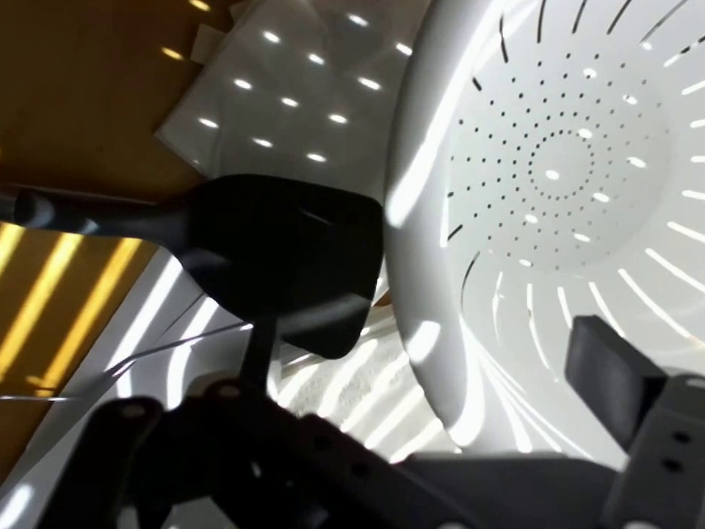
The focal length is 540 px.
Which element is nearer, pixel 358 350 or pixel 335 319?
pixel 335 319

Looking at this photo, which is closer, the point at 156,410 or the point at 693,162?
the point at 156,410

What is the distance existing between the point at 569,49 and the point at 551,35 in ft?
0.042

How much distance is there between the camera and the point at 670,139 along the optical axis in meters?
0.316

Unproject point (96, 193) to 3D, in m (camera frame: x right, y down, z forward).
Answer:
(-0.139, -0.038, 0.285)

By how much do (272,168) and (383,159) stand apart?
0.062 metres

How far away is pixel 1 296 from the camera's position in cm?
29.2

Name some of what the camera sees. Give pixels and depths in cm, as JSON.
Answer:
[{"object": "black spatula", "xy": [293, 257], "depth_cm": 27.7}, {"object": "white sheet", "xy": [293, 96], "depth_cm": 28.4}]

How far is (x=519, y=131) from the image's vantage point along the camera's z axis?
0.300 meters

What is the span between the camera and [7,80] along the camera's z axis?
263 millimetres

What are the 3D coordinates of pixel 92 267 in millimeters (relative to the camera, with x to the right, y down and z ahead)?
(-147, 2, 297)

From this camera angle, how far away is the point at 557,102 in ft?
0.977

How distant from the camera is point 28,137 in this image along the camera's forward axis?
10.71 inches

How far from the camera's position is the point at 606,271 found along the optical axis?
333mm

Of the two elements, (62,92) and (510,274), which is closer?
(62,92)

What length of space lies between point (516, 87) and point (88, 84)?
0.731 ft

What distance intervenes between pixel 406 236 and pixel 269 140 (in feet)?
0.497

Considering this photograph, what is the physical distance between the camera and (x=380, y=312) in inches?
12.37
